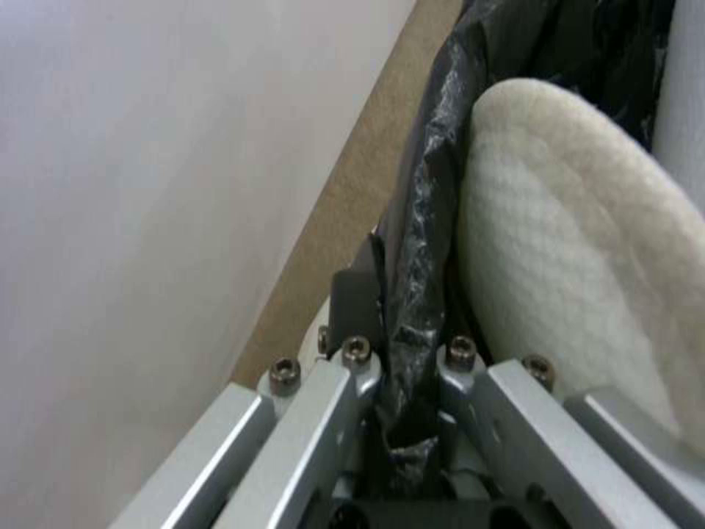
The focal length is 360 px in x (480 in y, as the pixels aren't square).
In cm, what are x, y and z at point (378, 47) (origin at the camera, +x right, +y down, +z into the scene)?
(4.7, -27.3, 60.9)

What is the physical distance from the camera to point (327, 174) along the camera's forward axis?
59.9 centimetres

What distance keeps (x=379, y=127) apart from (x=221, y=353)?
40.6 cm

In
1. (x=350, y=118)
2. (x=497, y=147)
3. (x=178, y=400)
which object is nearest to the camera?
(x=497, y=147)

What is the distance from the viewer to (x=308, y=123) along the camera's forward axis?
1.471 ft

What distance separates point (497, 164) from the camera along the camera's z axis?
0.12 m

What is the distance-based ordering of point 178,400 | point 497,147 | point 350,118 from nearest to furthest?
point 497,147
point 178,400
point 350,118

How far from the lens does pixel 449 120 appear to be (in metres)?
0.13

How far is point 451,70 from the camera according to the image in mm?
132

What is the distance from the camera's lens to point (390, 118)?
67.1 centimetres

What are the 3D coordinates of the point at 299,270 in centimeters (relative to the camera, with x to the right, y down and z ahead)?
(-7.8, 0.8, 54.9)

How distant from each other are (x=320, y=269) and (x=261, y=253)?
121mm

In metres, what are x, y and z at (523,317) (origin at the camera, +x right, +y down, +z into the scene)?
(0.058, 0.014, 0.120)

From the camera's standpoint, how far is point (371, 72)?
2.059ft

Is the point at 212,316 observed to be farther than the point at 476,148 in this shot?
Yes

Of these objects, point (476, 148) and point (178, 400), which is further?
point (178, 400)

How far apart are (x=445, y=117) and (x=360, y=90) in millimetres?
512

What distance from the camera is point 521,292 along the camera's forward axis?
0.391ft

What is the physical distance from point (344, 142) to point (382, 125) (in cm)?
9.0

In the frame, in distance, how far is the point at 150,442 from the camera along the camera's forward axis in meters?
0.37

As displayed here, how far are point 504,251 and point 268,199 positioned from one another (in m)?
0.33
